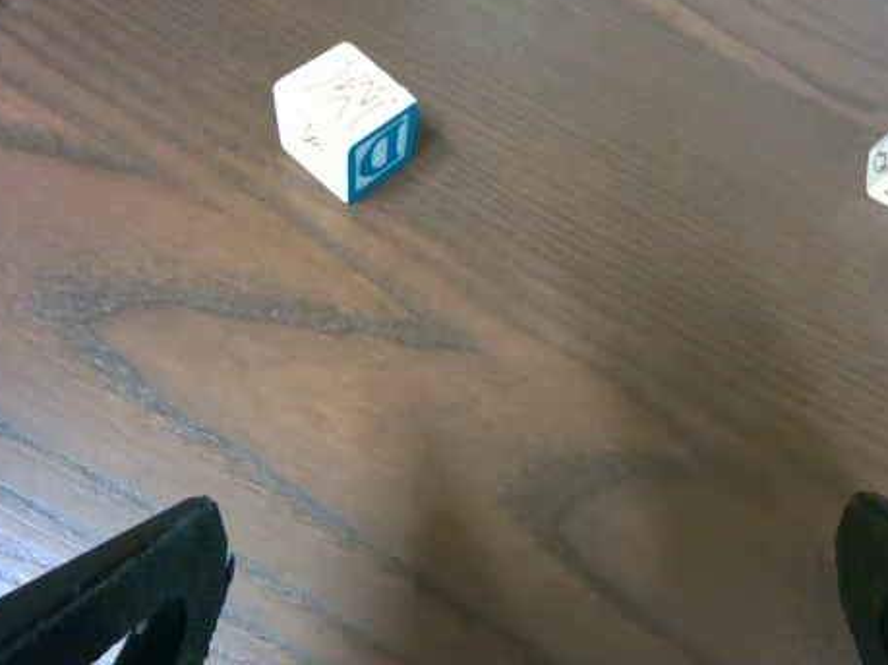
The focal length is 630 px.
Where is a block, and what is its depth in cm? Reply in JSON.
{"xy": [345, 111], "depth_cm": 17.6}
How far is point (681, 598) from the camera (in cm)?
17.7
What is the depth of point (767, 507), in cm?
19.5
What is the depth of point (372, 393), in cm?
17.9
